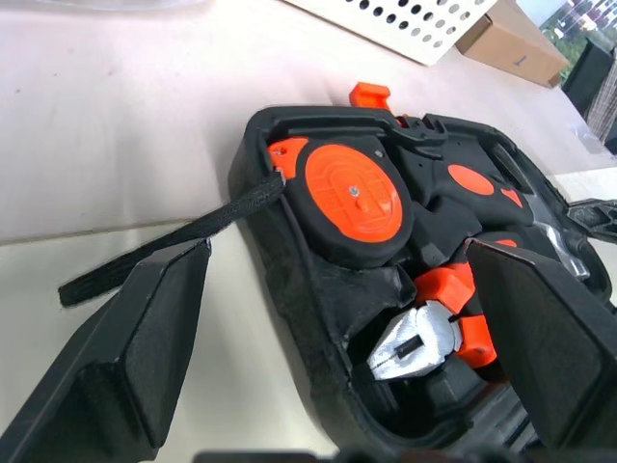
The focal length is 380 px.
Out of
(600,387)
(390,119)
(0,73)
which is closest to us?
(600,387)

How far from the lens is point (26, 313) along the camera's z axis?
0.10 meters

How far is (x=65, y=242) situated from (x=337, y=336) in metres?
0.09

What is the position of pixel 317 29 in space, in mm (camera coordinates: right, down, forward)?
(6, -147, 269)

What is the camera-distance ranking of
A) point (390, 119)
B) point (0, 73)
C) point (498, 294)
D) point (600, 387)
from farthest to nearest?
1. point (390, 119)
2. point (0, 73)
3. point (498, 294)
4. point (600, 387)

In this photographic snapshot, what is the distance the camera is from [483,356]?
0.15 m

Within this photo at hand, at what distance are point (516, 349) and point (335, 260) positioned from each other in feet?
0.21

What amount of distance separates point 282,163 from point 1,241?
0.289ft

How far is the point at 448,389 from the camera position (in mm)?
132

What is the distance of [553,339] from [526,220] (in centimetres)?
18.7

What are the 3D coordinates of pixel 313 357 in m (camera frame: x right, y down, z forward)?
(0.002, 0.038, 0.117)

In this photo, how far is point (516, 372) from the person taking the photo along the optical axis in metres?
0.08

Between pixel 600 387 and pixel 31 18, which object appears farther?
pixel 31 18

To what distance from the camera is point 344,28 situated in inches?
11.57

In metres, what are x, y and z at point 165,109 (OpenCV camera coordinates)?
(-0.060, -0.052, 0.158)

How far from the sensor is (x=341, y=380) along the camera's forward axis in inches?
4.29

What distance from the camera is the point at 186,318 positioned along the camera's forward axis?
0.285 feet

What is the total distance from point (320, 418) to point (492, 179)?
0.18 m

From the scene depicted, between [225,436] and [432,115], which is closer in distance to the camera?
[225,436]

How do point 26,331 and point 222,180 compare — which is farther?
point 222,180

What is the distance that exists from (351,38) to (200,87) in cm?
16.4

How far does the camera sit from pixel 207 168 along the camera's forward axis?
6.04 inches

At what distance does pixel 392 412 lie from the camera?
0.390ft
